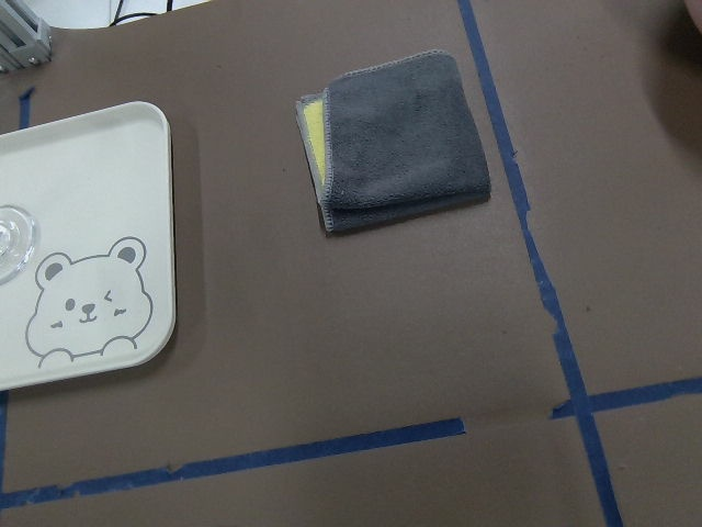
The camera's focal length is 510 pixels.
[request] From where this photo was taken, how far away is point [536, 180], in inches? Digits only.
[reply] 14.2
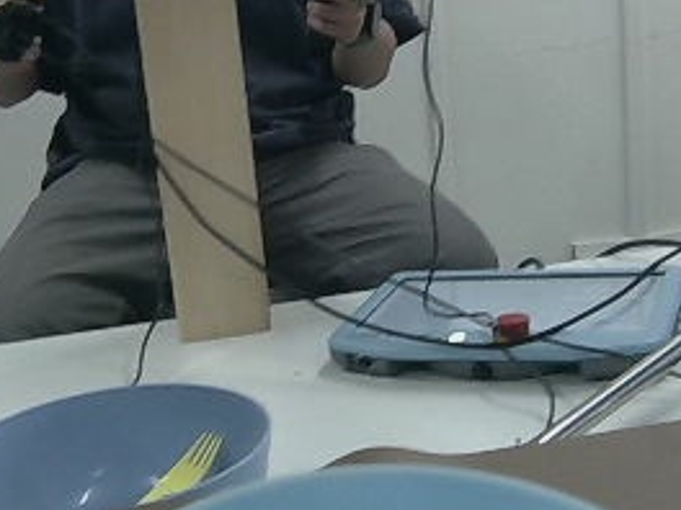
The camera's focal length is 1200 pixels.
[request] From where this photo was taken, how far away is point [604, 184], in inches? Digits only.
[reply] 104.4
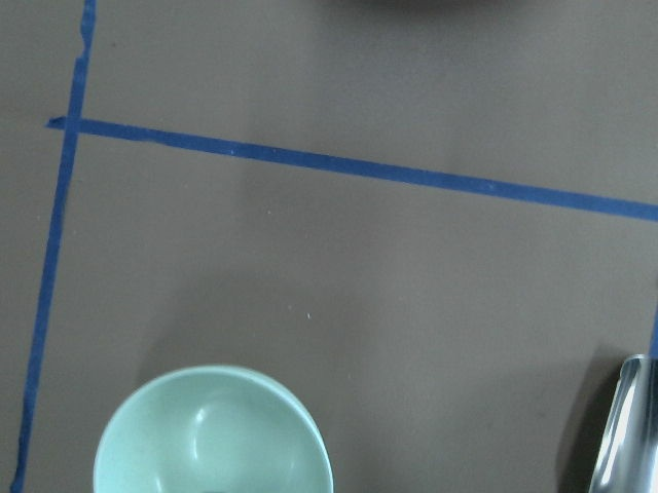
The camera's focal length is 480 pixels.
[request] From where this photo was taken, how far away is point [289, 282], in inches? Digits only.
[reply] 12.4
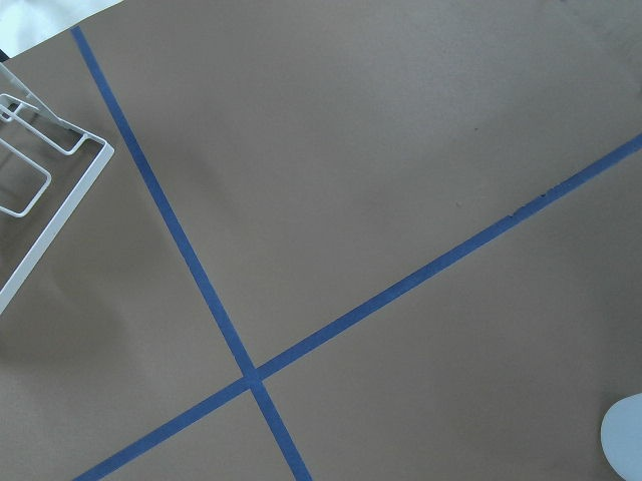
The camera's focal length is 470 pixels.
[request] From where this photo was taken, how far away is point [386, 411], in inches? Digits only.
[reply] 12.9
